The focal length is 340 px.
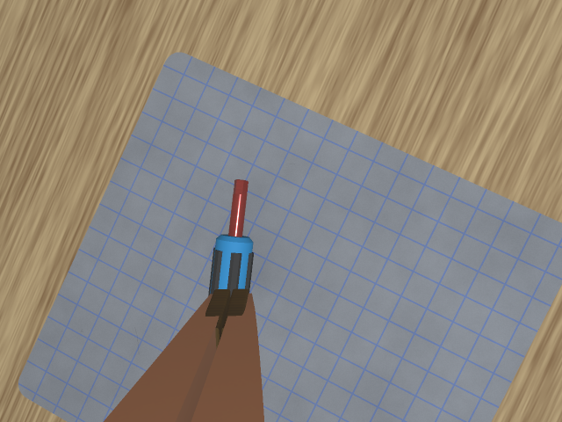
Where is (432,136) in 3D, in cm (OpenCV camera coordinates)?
(10.7, -5.2, 24.0)

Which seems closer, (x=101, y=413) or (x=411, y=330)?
(x=411, y=330)

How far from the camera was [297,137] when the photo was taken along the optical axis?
248 mm

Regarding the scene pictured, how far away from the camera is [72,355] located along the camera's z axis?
0.263 meters

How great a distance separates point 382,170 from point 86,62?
0.240m

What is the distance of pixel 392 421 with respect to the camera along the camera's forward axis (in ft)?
0.787

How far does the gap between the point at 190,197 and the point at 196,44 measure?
0.378 ft

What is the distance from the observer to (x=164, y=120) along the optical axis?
258 millimetres

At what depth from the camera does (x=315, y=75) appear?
24.9cm

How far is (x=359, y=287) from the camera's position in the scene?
0.243 metres

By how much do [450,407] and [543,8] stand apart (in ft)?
0.924

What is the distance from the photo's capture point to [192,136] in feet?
0.840

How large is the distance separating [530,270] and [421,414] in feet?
0.408

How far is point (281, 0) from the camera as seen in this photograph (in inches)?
9.92

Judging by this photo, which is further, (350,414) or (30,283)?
(30,283)

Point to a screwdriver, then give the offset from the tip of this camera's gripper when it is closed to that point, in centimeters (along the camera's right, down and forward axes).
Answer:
[234, 248], offset (-1.1, -1.1, 8.9)

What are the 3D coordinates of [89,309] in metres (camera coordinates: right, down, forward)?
(-0.147, 0.075, 0.262)
